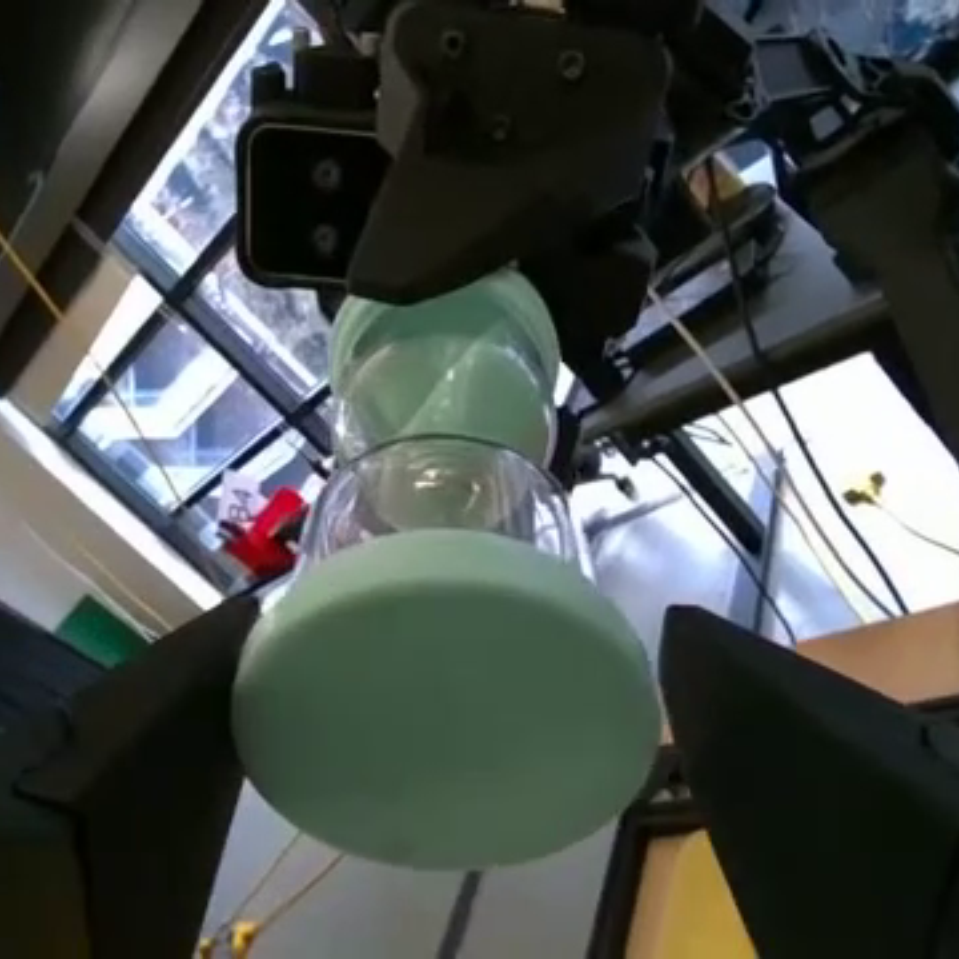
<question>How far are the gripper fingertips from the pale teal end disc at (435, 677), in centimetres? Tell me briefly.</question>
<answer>The separation between the fingertips and the pale teal end disc at (435, 677) measures 2.4 cm.</answer>
